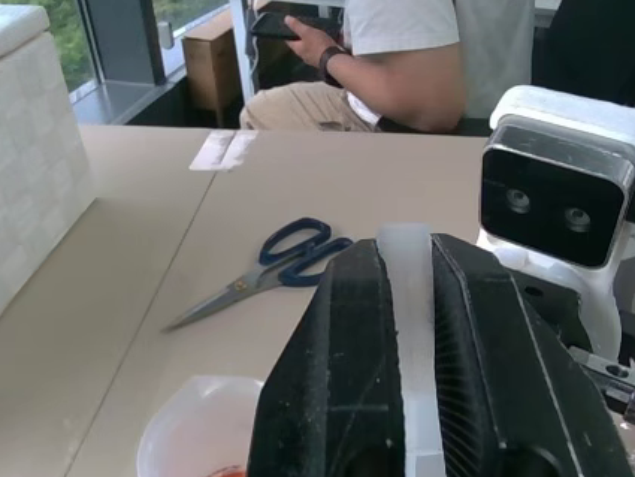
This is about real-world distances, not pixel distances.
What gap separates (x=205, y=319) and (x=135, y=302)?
0.205 ft

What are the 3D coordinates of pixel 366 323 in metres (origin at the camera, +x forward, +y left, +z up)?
(0.070, -0.006, -0.010)

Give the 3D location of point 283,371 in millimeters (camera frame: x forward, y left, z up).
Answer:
(69, 4, -15)

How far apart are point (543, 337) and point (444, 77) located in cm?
79.8

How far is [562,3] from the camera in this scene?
1.104 metres

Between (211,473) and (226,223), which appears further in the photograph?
(226,223)

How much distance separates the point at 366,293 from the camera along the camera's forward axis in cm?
7.6

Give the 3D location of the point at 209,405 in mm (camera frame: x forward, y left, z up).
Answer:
(330, 58, -92)

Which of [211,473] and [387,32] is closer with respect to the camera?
[211,473]

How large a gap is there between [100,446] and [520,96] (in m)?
0.328

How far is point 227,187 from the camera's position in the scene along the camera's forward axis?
63.7cm

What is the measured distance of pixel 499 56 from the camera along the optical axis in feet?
2.848

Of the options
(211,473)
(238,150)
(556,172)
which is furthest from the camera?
(238,150)

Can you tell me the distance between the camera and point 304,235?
1.832 ft

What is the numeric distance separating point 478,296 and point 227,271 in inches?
17.91

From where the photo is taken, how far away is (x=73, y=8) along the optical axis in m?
1.320

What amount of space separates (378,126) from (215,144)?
0.271 metres

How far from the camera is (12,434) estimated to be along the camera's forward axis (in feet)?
1.261

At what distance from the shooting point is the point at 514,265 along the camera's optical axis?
19.3 cm

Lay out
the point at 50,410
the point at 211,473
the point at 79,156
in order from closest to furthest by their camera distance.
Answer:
the point at 211,473
the point at 50,410
the point at 79,156

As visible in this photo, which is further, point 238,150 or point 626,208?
point 238,150

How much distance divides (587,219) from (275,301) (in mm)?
342

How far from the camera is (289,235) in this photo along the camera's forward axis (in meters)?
0.558
